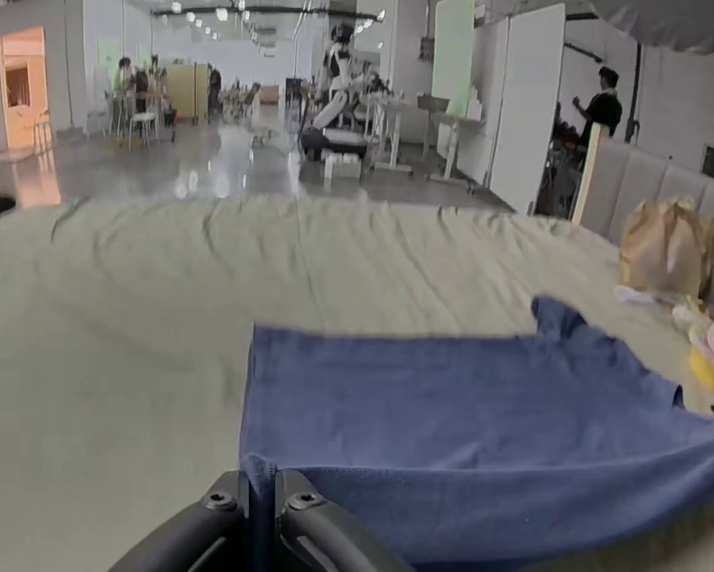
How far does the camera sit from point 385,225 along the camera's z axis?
980 millimetres

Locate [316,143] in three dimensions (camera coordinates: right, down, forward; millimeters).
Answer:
(-379, -1517, 3955)

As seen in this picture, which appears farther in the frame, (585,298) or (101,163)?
(101,163)

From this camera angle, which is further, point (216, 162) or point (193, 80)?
point (193, 80)

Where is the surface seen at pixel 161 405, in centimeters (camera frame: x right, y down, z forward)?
(-20.3, 12.8, 35.8)

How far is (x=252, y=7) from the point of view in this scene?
577.5 cm

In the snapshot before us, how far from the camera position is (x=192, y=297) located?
0.56 m

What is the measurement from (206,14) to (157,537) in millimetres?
7943

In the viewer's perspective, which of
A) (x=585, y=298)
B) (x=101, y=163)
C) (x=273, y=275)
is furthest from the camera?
(x=101, y=163)

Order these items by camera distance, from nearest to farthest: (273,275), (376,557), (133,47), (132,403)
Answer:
(376,557) < (132,403) < (273,275) < (133,47)

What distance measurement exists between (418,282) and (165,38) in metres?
7.59

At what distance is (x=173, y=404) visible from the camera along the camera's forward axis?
36.2 centimetres

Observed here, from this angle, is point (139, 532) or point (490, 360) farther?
point (490, 360)

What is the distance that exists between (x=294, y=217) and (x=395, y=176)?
317.6 centimetres

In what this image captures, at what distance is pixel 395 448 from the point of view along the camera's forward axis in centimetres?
37.1

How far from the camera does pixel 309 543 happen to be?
0.234 ft

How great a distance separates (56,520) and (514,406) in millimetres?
509

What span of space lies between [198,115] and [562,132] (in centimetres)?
568.7

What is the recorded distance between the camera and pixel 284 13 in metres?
5.89

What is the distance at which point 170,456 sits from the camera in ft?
1.00

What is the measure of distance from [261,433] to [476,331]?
0.38 meters

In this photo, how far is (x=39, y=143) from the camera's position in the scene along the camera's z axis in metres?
4.71

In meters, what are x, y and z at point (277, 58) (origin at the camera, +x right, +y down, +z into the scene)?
(-1.219, -4.182, 6.215)
